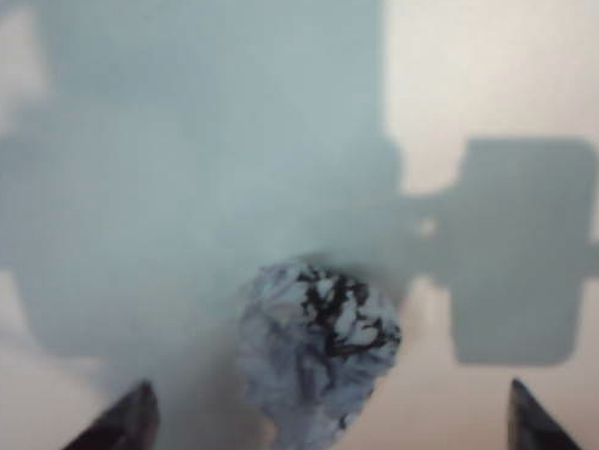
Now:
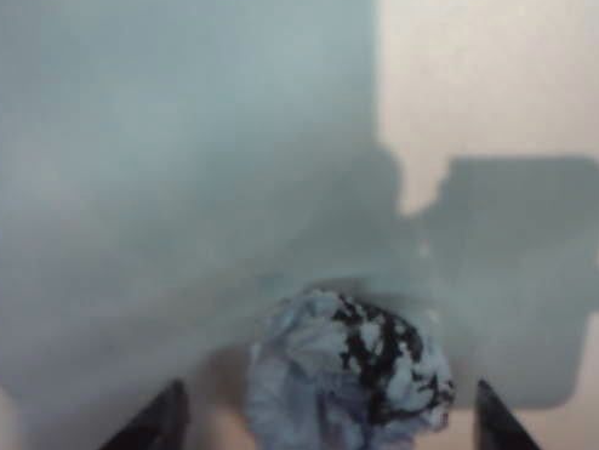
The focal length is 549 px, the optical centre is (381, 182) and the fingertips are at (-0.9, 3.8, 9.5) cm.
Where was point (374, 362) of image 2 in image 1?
[326, 307]
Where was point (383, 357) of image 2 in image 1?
[333, 302]
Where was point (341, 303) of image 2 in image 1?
[307, 269]
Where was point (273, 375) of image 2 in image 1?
[257, 331]
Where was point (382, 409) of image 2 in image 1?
[335, 344]
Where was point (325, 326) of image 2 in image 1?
[291, 285]
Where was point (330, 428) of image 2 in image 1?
[305, 373]
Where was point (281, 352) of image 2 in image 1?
[261, 311]
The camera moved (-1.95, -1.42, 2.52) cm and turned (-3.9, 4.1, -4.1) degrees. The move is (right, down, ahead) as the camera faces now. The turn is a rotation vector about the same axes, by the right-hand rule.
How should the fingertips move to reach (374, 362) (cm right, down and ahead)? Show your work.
Match in image 1: (326, 307)
Lens distortion: small
Without the rotation = (326, 307) rotated by (3.9, -4.1, 4.1) degrees = (279, 264)
Disparity in y = 264 − 362 = -98 px
Pixels from centre = 264 − 182 = 82 px
Depth = (focal length × move down − pixels from centre × move ahead) / disparity = (549 × (-1.42) − 82 × 2.52) / (-98) = (-779.58 − 206.64) / (-98) = -986.22 / (-98) = 10.1 cm
Right of the camera = (x − centre x) × depth / focal length = (374 − 381) × 10.1 / 549 = -0.1 cm
Down from the camera = (y − centre y) × depth / focal length = (362 − 182) × 10.1 / 549 = 3.3 cm
Offset = (right, down, depth) − fingertips = (-0.1, 3.3, 10.1) − (-0.9, 3.8, 9.5) = (0.8, -0.5, 0.6) cm
Between the fingers? maybe
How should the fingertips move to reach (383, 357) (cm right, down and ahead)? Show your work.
Match in image 1: (333, 302)
Lens distortion: small
Without the rotation = (333, 302) rotated by (3.9, -4.1, 4.1) degrees = (287, 259)
Disparity in y = 259 − 357 = -98 px
Pixels from centre = 259 − 182 = 77 px
Depth = (focal length × move down − pixels from centre × move ahead) / disparity = (549 × (-1.42) − 77 × 2.52) / (-98) = (-779.58 − 194.04) / (-98) = -973.62 / (-98) = 9.9 cm
Right of the camera = (x − centre x) × depth / focal length = (383 − 381) × 9.9 / 549 = 0.0 cm
Down from the camera = (y − centre y) × depth / focal length = (357 − 182) × 9.9 / 549 = 3.2 cm
Offset = (right, down, depth) − fingertips = (0.0, 3.2, 9.9) − (-0.9, 3.8, 9.5) = (0.9, -0.6, 0.4) cm
Between the fingers? maybe
